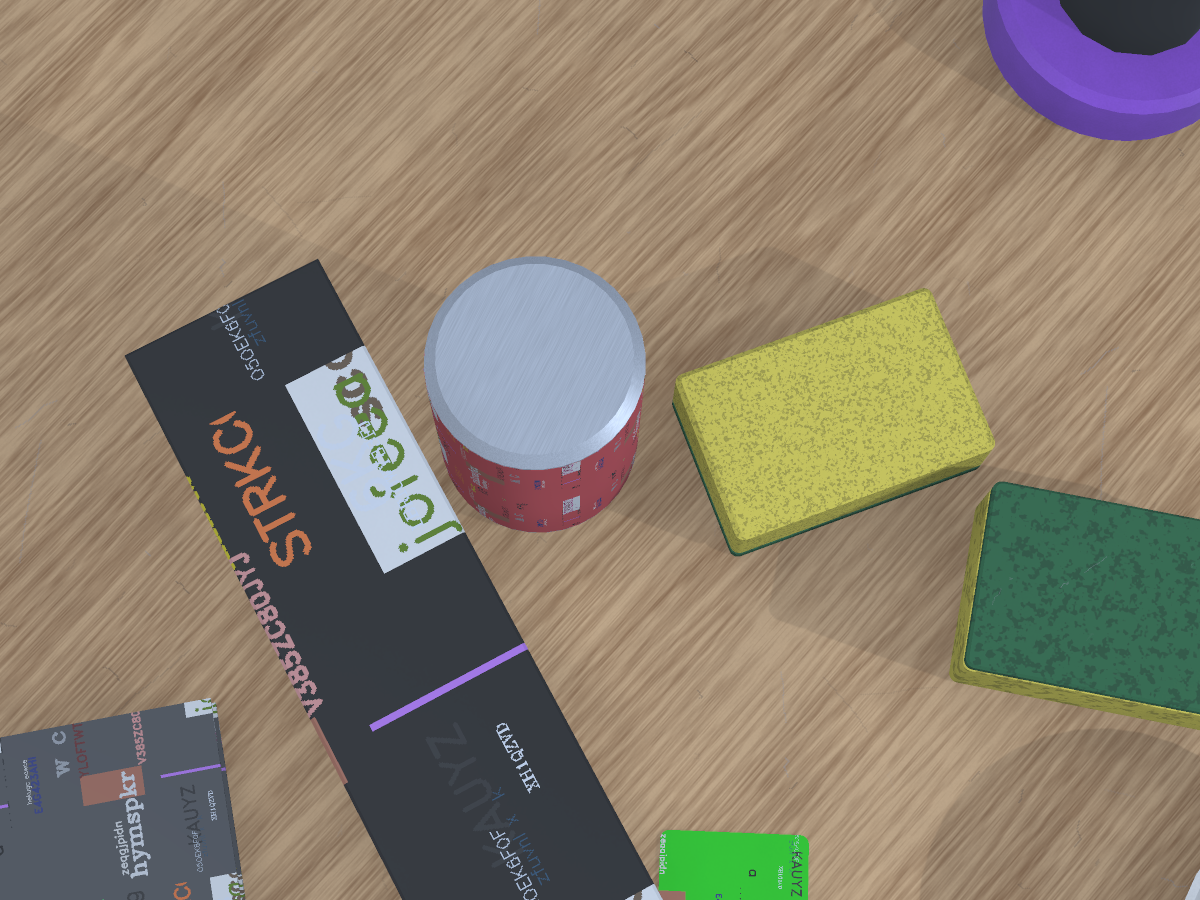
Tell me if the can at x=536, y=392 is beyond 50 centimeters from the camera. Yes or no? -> Yes.
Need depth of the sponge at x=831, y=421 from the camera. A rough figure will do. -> 82 centimeters.
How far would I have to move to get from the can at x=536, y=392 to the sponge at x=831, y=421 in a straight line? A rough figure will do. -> 13 centimeters.
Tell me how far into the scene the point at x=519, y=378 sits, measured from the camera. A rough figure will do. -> 74 centimeters.
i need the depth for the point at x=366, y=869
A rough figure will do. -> 81 centimeters.
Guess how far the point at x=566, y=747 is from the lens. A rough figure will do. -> 56 centimeters.
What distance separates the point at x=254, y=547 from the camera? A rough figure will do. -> 57 centimeters.
